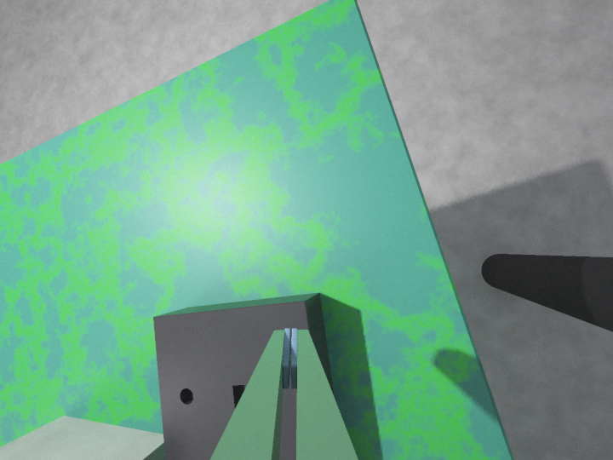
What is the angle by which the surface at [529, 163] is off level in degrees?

~0 deg

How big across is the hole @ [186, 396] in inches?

~0.4 inches

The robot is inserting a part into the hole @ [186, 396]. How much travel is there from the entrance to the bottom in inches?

~0.3 inches

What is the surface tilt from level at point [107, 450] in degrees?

~90 deg

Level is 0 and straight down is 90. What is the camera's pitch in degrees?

~74 deg

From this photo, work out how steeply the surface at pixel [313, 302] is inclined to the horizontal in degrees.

~90 deg

